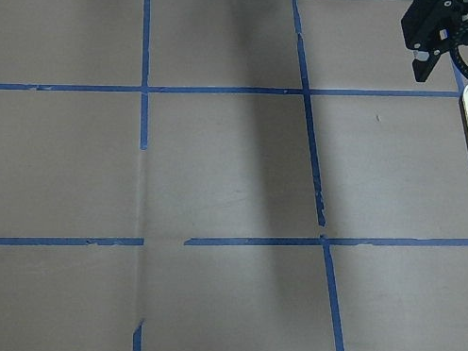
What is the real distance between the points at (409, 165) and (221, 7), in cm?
38.2
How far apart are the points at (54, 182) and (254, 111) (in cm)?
30.2
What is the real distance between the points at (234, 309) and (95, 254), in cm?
18.9
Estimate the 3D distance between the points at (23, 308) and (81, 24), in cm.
45.0
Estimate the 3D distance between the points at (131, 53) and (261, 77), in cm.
20.1
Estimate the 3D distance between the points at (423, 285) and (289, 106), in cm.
30.9
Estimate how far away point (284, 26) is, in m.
1.043
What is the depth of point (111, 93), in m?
0.961
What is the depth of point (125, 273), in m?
0.830
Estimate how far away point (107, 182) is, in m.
0.897
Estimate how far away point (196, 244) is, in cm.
85.5
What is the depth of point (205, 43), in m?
1.025
